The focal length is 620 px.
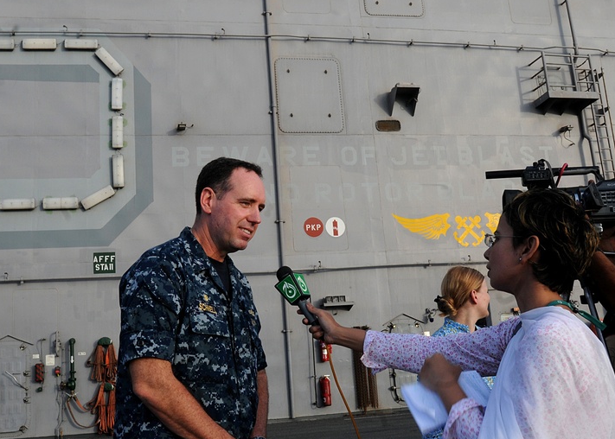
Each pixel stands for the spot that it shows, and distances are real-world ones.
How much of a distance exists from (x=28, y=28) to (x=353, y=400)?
33.1 ft

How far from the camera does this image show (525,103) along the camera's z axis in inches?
572

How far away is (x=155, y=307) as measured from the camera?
2.30 metres

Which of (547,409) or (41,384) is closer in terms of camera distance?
(547,409)

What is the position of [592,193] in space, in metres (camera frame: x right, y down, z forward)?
(1.08, -0.10, 2.33)

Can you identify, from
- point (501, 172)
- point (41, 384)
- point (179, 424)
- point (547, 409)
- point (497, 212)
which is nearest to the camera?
point (547, 409)

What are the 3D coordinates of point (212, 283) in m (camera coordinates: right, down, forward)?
(-0.39, 0.27, 2.58)

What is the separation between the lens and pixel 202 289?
8.21 feet

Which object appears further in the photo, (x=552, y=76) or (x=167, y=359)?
(x=552, y=76)

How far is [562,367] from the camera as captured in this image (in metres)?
1.62

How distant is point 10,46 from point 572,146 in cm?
1252

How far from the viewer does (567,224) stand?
6.31 ft

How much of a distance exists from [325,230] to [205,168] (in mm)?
10285

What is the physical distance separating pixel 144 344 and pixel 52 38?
12.4 m

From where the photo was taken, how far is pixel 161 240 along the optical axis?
1256 centimetres

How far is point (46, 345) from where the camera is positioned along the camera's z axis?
1175 centimetres

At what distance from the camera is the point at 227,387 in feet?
7.96

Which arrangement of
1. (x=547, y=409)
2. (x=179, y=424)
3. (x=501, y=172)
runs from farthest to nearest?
(x=501, y=172) > (x=179, y=424) > (x=547, y=409)

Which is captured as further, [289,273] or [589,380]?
[289,273]

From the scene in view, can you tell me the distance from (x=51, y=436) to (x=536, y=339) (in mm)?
11670

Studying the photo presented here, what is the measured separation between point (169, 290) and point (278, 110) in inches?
450

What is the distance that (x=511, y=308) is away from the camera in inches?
528

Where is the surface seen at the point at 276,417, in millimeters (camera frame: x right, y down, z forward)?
(-598, 3844, 12101)
